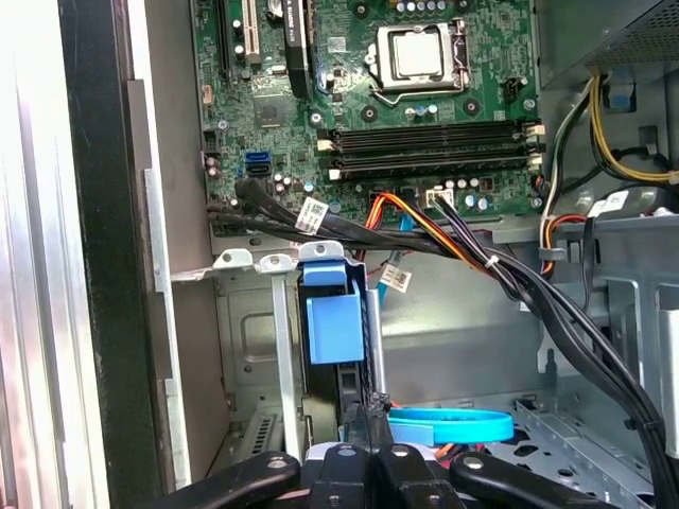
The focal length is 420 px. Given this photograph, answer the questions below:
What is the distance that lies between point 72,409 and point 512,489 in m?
0.33

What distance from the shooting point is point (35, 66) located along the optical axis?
0.31 metres

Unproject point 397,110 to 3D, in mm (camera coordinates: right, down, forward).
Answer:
(42, -108, 304)

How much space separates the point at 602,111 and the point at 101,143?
346mm

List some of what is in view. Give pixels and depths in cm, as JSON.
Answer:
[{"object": "disk", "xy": [331, 323], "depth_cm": 16.5}]

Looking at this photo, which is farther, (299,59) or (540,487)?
(299,59)

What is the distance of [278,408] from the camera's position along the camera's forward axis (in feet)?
1.03

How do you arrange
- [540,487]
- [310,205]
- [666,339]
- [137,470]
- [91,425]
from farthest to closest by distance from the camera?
1. [91,425]
2. [310,205]
3. [666,339]
4. [137,470]
5. [540,487]

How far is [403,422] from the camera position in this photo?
0.16 m

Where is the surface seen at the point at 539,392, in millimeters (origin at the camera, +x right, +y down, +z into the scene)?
(159, 106, 331)

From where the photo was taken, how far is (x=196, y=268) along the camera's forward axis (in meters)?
0.26

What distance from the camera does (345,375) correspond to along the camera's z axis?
17.1cm

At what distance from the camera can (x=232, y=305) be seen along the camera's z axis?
0.32m

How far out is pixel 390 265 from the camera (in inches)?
10.58

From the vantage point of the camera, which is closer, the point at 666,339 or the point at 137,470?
the point at 137,470

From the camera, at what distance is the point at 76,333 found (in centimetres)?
31.6

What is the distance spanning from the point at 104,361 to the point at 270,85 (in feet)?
0.74

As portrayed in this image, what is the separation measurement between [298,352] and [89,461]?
26.0 cm
